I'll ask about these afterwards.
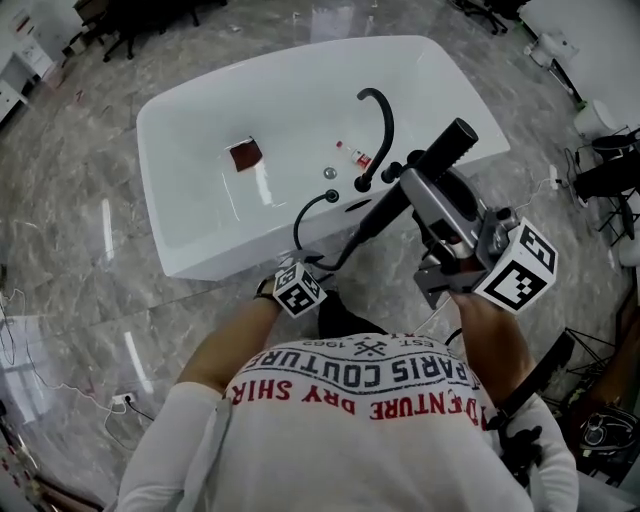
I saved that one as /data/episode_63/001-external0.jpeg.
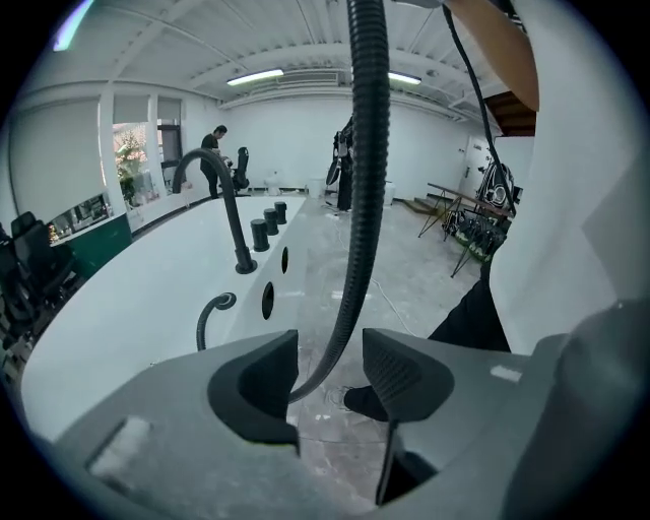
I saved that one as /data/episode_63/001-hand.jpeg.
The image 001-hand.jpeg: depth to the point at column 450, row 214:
2.16 m
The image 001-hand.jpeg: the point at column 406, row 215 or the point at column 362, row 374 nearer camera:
the point at column 362, row 374
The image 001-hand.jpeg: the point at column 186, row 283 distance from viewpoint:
0.67 m
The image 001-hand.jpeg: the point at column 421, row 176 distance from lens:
3.30 m
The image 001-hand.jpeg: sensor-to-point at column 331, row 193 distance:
3.66 m
